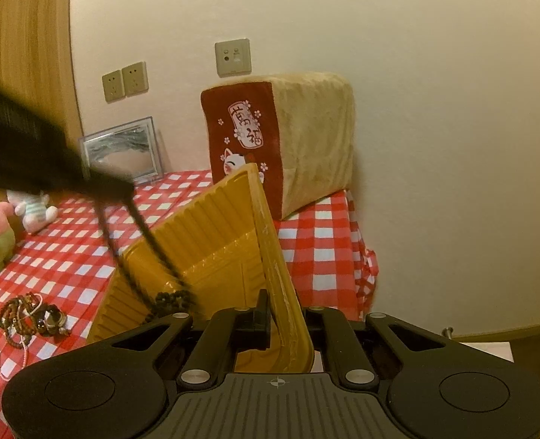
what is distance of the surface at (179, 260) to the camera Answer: 32 cm from the camera.
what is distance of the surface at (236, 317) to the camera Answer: 9 cm from the camera.
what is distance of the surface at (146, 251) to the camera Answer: 32 cm from the camera.
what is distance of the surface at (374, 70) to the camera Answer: 53 cm from the camera.
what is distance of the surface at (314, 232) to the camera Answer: 41 cm from the camera.
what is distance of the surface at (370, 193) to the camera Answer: 67 cm from the camera.
